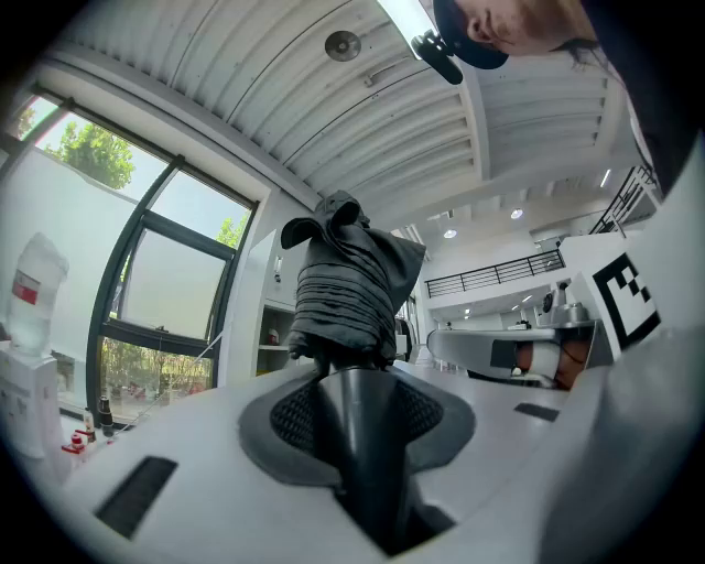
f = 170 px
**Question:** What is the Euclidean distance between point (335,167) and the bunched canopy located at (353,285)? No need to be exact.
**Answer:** approx 193 centimetres

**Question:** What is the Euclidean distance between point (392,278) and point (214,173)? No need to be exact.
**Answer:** approx 203 centimetres

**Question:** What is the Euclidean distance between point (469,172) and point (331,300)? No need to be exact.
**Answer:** approx 223 centimetres

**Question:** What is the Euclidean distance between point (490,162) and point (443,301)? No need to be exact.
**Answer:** approx 596 centimetres

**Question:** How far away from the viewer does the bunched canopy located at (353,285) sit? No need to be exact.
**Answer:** 10 centimetres.

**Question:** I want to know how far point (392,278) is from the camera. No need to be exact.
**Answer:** 11 centimetres, roughly.

